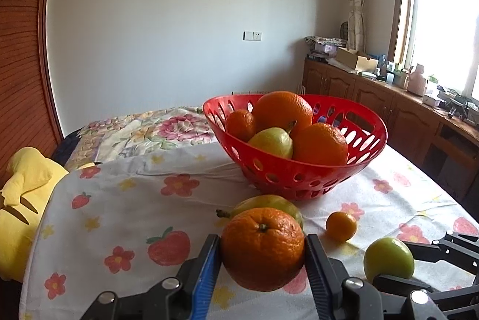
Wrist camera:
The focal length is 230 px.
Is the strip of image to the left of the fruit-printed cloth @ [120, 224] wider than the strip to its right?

No.

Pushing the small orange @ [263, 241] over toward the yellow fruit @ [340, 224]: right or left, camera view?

Right.

